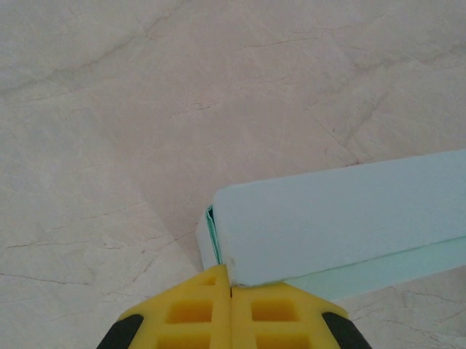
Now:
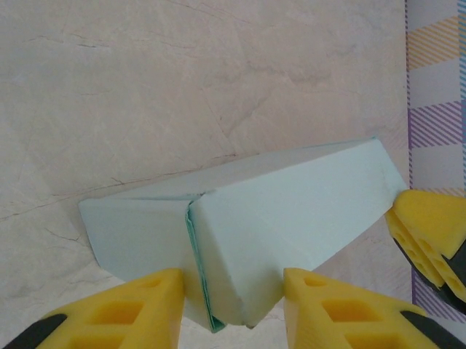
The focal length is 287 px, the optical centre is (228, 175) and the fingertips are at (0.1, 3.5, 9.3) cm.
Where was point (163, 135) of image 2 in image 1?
[276, 160]
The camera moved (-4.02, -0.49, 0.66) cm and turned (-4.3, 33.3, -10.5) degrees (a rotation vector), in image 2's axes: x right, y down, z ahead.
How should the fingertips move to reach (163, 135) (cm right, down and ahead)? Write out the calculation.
Same point in image 1: (276, 160)
Lens distortion: small
With the camera's turn undone = (276, 160) rotated by (4.3, -33.3, 10.5) degrees = (107, 129)
Disparity in x = 107 − 163 = -56 px
Pixels from centre = 107 − 228 = -121 px
Depth = (focal length × move right − pixels from centre × move ahead) ÷ disparity = (287 × (-4.02) − (-121) × 0.66) ÷ (-56) = (-1153.74 − (-79.86)) ÷ (-56) = -1073.88 ÷ (-56) = 19.2 cm
Right of the camera = (x − centre x) × depth ÷ focal length = (163 − 228) × 19.2 ÷ 287 = -4.3 cm
Down from the camera = (y − centre y) × depth ÷ focal length = (135 − 175) × 19.2 ÷ 287 = -2.7 cm
From the fingertips = (right, down, depth) − fingertips = (-4.3, -2.7, 19.2) − (0.1, 3.5, 9.3) = (-4.4, -6.2, 9.9) cm
Between the fingers? no
